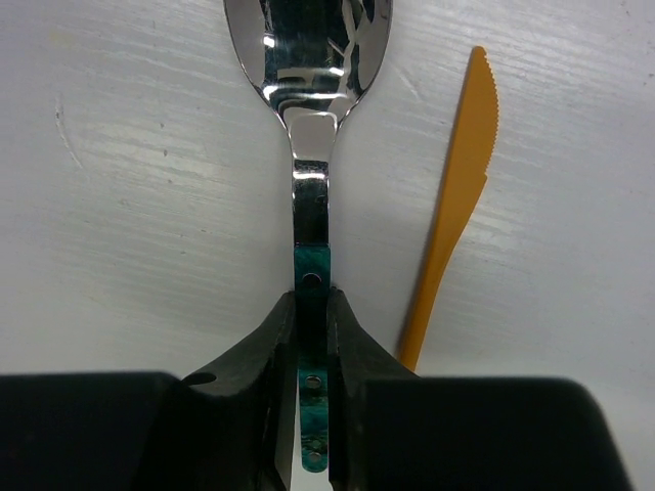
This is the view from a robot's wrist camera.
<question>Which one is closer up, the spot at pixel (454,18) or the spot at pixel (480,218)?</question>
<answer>the spot at pixel (454,18)</answer>
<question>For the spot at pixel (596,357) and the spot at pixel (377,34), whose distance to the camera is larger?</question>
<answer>the spot at pixel (596,357)</answer>
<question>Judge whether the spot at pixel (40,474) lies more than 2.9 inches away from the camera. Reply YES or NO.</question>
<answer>NO</answer>
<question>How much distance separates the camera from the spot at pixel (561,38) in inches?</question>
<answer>around 4.5 inches</answer>
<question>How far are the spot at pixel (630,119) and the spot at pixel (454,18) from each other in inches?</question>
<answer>around 2.6 inches</answer>
